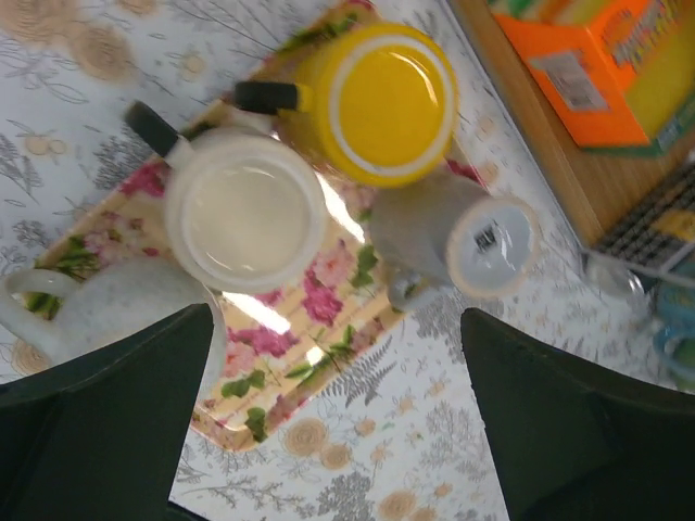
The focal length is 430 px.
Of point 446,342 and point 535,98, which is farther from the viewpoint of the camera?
point 446,342

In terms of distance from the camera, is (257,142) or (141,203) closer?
(257,142)

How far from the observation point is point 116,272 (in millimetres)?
230

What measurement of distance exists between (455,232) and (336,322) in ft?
0.469

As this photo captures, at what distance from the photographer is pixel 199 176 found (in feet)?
0.653

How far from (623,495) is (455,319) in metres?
0.326

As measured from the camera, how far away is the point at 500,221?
25.2 centimetres

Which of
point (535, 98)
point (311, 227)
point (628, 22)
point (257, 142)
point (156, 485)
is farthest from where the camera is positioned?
point (535, 98)

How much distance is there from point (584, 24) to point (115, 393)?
0.977ft

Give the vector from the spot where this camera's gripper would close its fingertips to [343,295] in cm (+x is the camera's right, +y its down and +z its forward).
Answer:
(0.5, 0.7, 19.1)

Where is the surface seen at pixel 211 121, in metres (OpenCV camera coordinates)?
(-0.082, -0.092, 0.272)

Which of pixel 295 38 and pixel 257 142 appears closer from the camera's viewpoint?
pixel 257 142

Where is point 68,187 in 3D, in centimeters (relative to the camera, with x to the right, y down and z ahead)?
(-17.0, -4.9, 26.5)

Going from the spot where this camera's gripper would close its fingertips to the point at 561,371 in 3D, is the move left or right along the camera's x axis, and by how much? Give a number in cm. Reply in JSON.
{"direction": "right", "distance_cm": 4.7}

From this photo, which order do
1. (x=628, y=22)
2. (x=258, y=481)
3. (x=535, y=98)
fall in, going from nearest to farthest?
(x=628, y=22) < (x=535, y=98) < (x=258, y=481)

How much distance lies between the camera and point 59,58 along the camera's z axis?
244 millimetres

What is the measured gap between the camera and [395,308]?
1.156 ft

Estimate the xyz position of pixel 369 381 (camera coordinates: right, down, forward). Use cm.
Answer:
(2.7, 10.5, 38.1)

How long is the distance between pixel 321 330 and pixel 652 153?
27.0cm

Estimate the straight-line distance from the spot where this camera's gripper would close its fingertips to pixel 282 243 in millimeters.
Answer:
83

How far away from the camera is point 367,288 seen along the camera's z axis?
34.5cm

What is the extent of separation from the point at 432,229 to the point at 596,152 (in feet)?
0.597

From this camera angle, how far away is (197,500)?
1.209 ft

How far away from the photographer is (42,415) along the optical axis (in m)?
0.066

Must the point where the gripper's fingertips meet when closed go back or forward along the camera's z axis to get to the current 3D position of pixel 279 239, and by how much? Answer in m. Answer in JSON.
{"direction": "forward", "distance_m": 0.071}

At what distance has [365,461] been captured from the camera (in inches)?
16.15

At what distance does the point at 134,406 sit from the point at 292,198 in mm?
139
